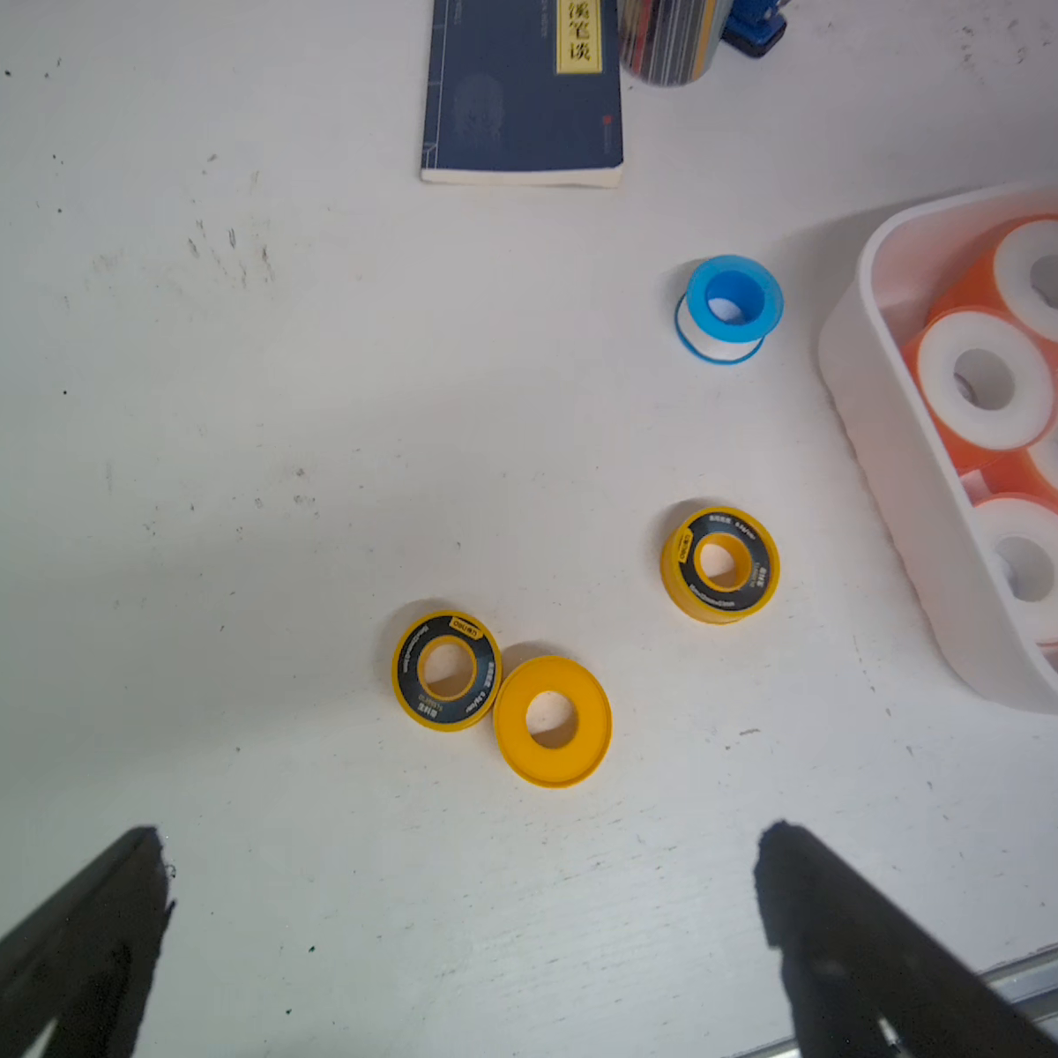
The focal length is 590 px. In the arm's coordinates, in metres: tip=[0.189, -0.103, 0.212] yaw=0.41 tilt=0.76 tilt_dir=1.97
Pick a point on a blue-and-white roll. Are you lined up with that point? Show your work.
Blue-and-white roll: pixel (733, 299)
Spot straight below the gripper: (479, 760)
Error right in the picture ≈ 0.153 m
Error up in the picture ≈ 0.242 m
Picture right, in the arm's axes = (cos(yaw), sin(yaw)) = (cos(0.41), sin(0.41)) = (0.917, 0.399)
Picture up, in the arm's axes = (-sin(yaw), cos(yaw)) = (-0.399, 0.917)
Move = error right * picture right + error up * picture up = 0.153 * (0.917, 0.399) + 0.242 * (-0.399, 0.917) = (0.044, 0.283) m
Goal = tip + move = (0.189, -0.103) + (0.044, 0.283) = (0.233, 0.180) m
Length of the move = sqrt(0.044^2 + 0.283^2) = 0.286 m
Lined up (within 0.02 m)? 0.286 >= 0.02, so no
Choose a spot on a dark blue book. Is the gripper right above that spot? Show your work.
Dark blue book: pixel (521, 100)
Spot straight below the gripper: (479, 760)
Error right in the picture ≈ 0.030 m
Error up in the picture ≈ 0.383 m
Picture right, in the arm's axes = (cos(yaw), sin(yaw)) = (cos(0.41), sin(0.41)) = (0.917, 0.399)
Picture up, in the arm's axes = (-sin(yaw), cos(yaw)) = (-0.399, 0.917)
Move = error right * picture right + error up * picture up = 0.030 * (0.917, 0.399) + 0.383 * (-0.399, 0.917) = (-0.125, 0.363) m
Goal = tip + move = (0.189, -0.103) + (-0.125, 0.363) = (0.064, 0.260) m
Length of the move = sqrt((-0.125)^2 + 0.363^2) = 0.384 m
Lined up (within 0.02 m)? 0.384 >= 0.02, so no
